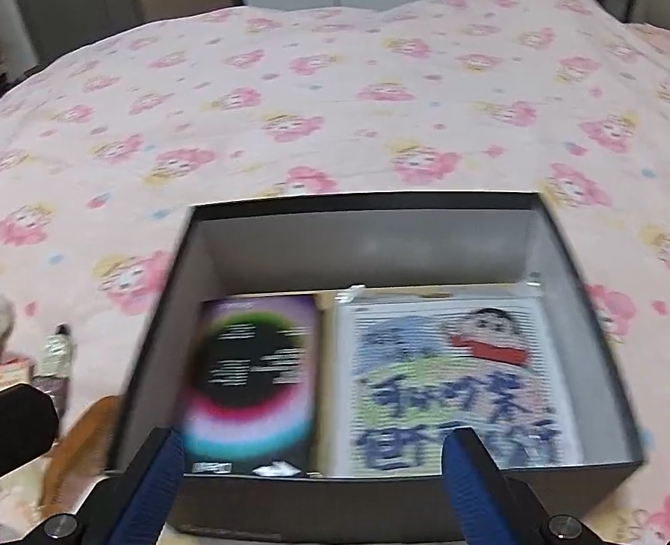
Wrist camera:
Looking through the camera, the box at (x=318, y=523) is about 0.243m away.
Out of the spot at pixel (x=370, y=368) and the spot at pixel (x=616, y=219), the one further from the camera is the spot at pixel (x=616, y=219).
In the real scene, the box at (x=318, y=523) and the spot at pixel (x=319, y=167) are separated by 0.434m, point to point.
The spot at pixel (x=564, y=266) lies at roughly 0.320m from the camera.
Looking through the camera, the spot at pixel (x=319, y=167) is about 0.573m away.
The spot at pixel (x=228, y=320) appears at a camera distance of 0.374m.
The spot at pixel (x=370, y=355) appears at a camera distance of 0.343m.
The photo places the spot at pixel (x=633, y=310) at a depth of 0.373m.
